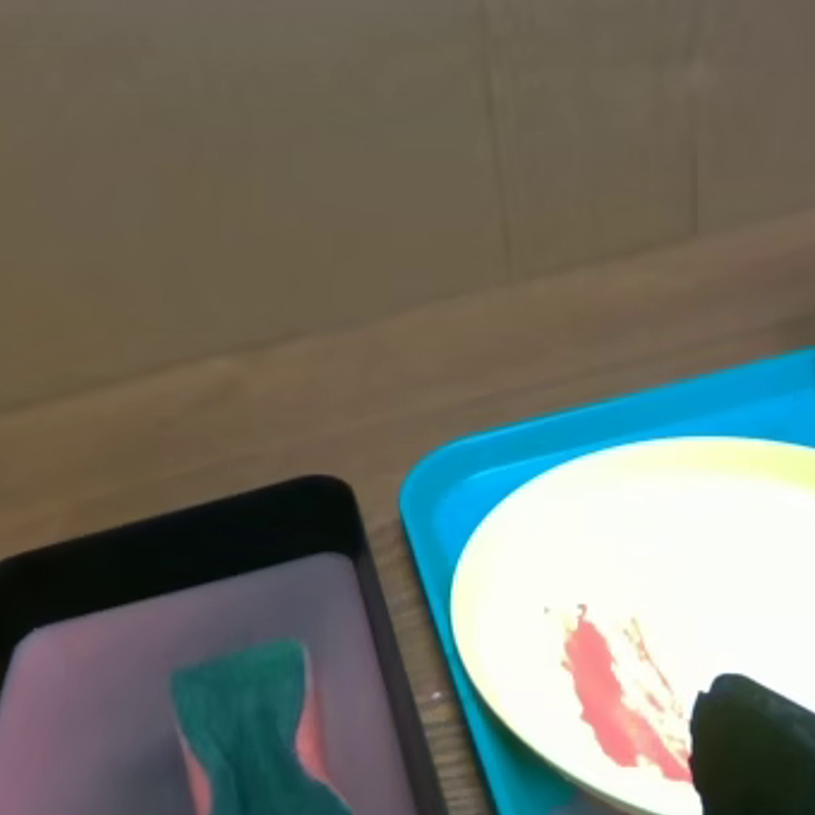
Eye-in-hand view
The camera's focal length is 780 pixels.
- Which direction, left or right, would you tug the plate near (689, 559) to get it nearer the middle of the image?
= left
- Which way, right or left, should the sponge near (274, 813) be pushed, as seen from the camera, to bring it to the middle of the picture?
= right
